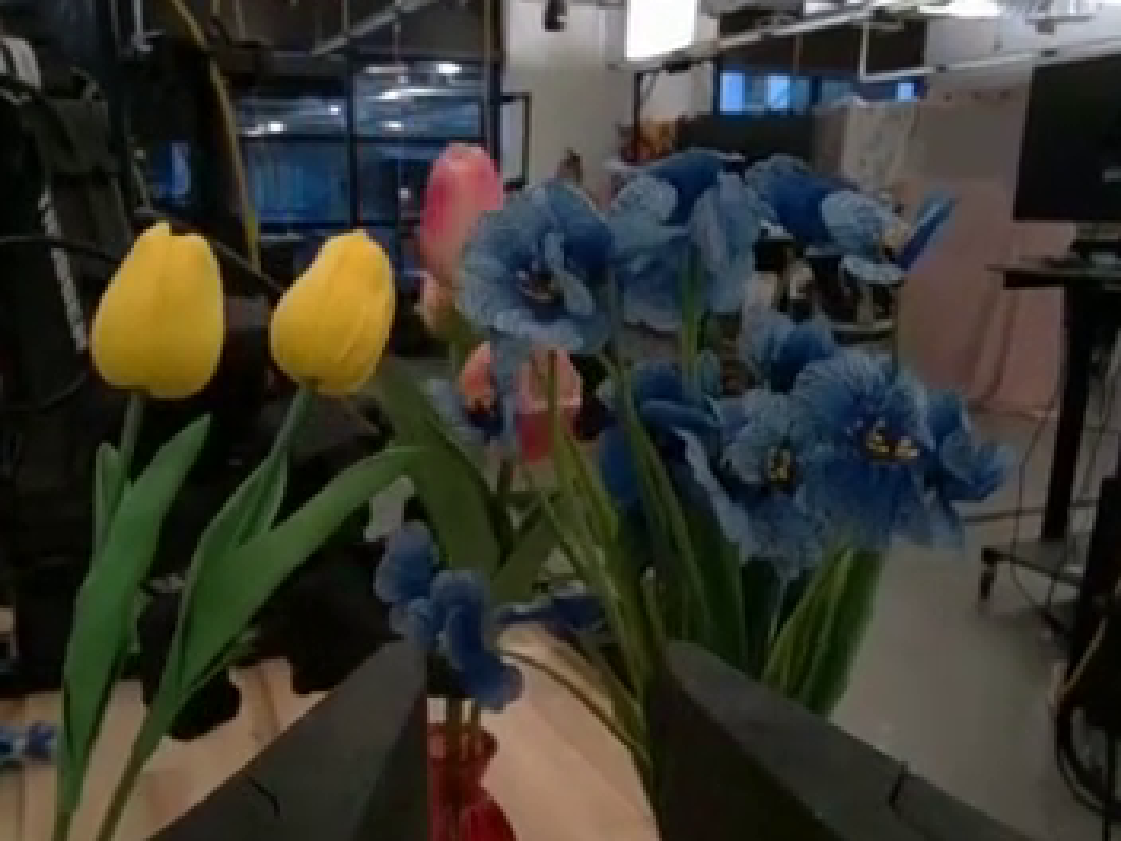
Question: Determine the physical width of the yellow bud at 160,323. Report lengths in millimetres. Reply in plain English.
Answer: About 32 mm across.

